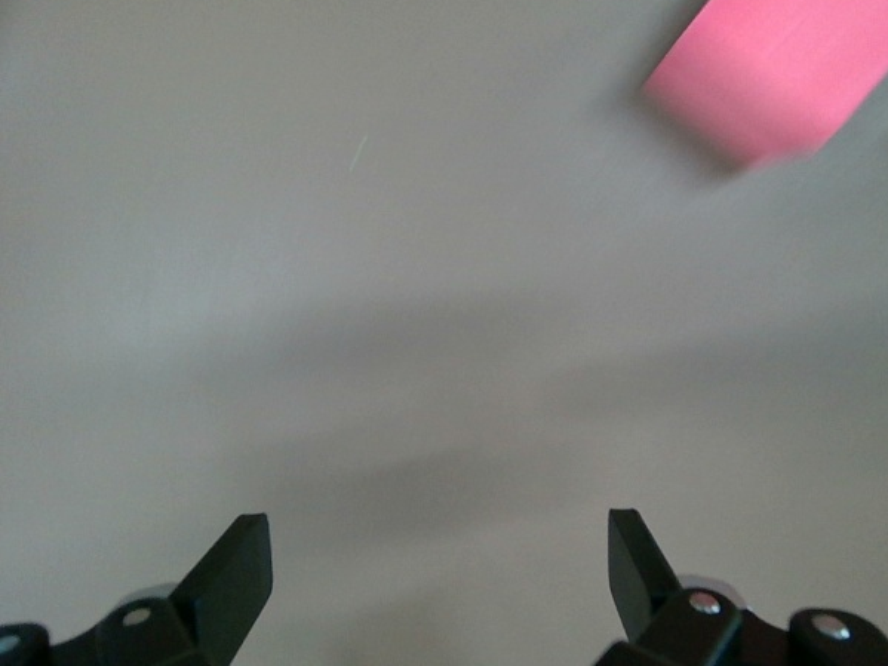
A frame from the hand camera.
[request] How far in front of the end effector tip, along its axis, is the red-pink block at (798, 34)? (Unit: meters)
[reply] 0.050
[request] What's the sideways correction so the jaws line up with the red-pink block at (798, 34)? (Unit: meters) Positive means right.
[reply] 0.122
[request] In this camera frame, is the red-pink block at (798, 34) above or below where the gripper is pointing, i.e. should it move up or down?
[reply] up
